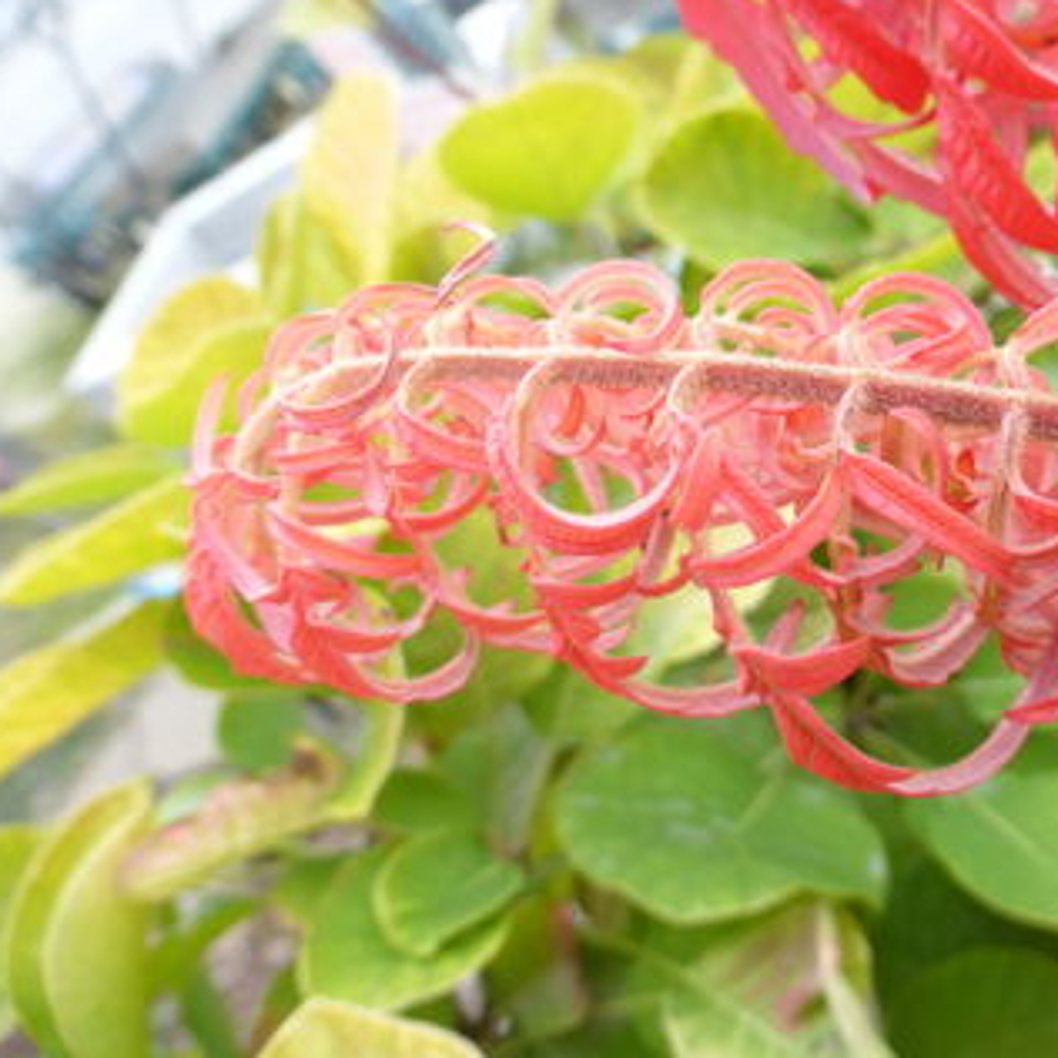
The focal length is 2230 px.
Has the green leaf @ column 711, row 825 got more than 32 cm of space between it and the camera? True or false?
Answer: true
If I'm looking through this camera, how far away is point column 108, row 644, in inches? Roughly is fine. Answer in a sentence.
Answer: Measured from the camera, point column 108, row 644 is 17 in away.
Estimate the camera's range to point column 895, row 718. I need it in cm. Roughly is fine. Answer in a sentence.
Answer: From the viewpoint of this photo, point column 895, row 718 is 47 cm away.
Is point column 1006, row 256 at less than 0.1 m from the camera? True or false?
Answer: false
